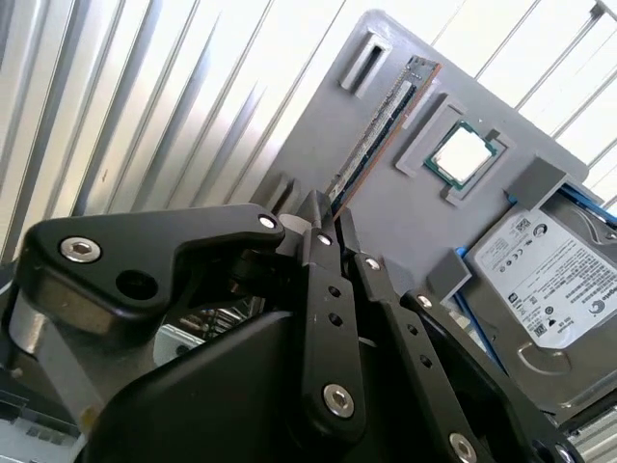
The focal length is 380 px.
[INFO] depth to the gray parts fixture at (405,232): 30.9 cm
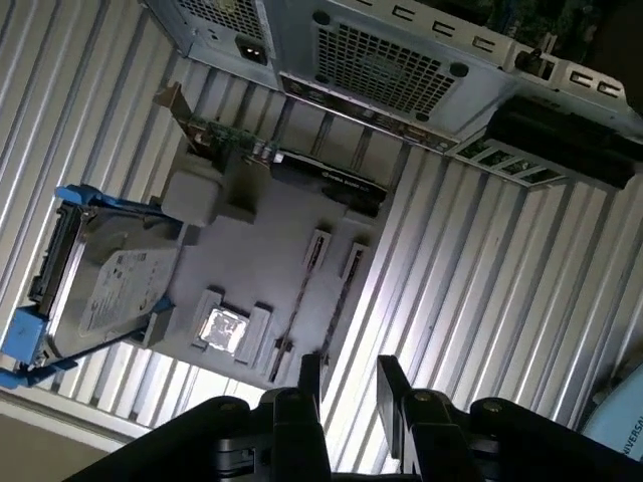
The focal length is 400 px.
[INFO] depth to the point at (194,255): 36.8 cm
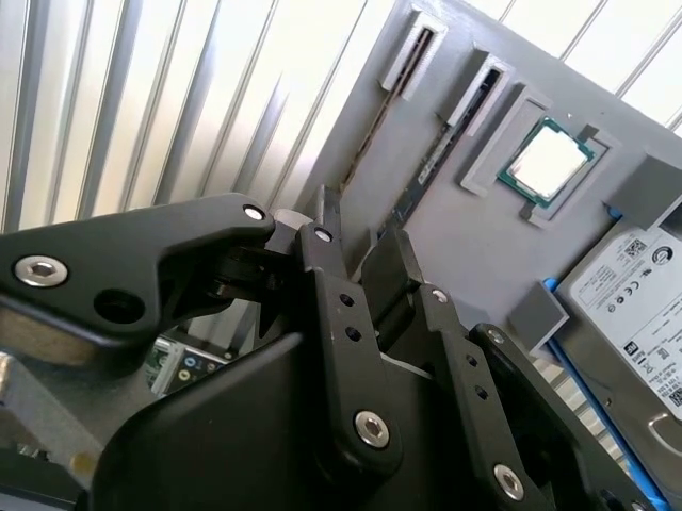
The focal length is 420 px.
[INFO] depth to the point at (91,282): 6.4 cm
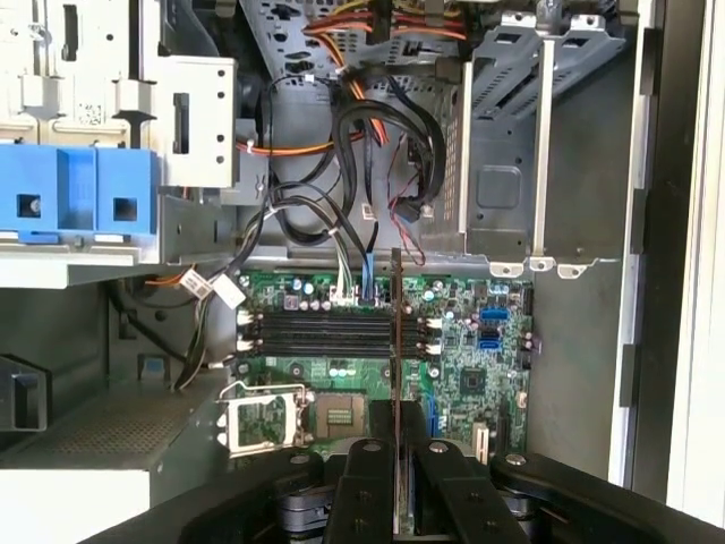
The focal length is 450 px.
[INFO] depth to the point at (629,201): 21.6 cm
